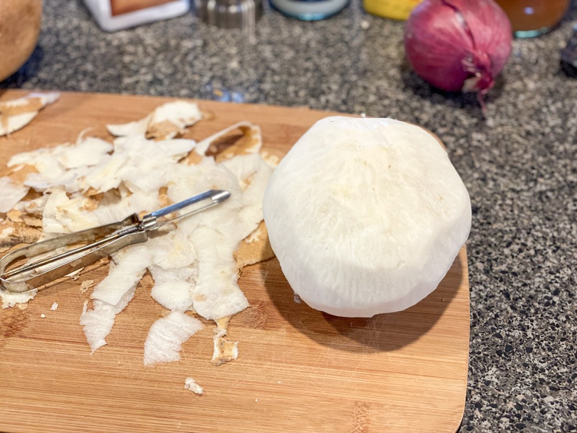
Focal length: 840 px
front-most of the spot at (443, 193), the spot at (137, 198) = spot at (443, 193)
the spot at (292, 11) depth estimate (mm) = 743
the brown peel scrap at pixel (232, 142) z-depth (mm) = 587
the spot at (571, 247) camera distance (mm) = 542
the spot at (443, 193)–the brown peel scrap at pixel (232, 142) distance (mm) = 182
